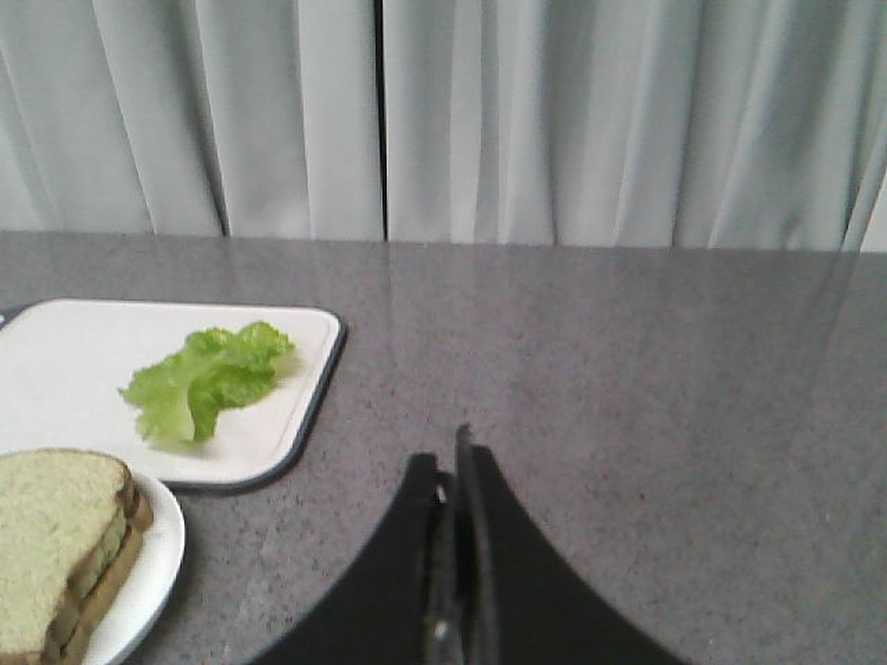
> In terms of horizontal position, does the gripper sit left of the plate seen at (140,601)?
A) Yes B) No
B
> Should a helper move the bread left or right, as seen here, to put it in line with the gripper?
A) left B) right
B
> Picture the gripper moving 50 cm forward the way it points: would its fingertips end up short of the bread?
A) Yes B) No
B
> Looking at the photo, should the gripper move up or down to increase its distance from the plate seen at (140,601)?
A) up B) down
A
